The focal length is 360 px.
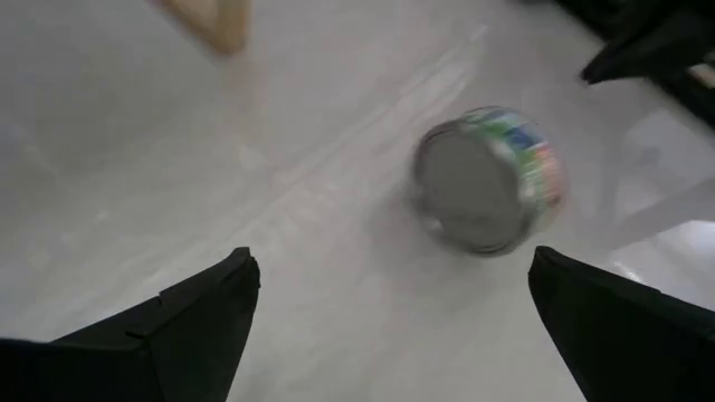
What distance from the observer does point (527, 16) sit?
18.67 inches

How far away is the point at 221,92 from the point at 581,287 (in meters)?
0.247

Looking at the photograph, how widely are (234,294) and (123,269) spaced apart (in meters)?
0.130

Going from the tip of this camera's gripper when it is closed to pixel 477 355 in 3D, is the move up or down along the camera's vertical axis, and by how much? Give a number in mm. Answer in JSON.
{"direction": "down", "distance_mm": 74}

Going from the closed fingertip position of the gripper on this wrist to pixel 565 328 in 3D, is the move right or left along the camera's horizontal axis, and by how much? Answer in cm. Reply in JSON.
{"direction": "right", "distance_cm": 4.1}

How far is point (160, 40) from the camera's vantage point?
0.257m

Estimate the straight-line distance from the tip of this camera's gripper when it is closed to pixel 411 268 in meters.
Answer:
0.131

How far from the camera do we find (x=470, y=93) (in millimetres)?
352

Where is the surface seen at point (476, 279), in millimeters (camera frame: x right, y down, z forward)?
(80, 52, 250)

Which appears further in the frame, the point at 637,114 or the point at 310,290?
the point at 637,114

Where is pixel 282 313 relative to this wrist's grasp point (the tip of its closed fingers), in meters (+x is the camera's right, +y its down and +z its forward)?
(-0.053, 0.040, 0.087)

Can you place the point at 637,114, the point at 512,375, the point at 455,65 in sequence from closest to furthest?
the point at 512,375
the point at 455,65
the point at 637,114

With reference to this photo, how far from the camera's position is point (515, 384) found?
221mm

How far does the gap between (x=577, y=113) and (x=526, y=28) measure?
138 mm

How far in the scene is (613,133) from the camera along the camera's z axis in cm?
40.2

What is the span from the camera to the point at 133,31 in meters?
0.253

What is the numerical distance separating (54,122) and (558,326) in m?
0.264

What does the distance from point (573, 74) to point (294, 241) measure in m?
0.413

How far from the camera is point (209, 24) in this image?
26.0 centimetres

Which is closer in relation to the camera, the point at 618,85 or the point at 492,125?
the point at 492,125

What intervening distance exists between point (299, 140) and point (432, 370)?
172mm

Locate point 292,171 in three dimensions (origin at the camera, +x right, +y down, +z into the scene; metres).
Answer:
(-0.046, -0.022, 0.242)

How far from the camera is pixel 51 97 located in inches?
8.32

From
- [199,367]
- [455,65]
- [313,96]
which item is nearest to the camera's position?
[199,367]

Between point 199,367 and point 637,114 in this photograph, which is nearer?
point 199,367

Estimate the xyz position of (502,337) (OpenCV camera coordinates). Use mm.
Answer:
(92, 87, 234)

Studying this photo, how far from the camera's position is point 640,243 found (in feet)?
1.072
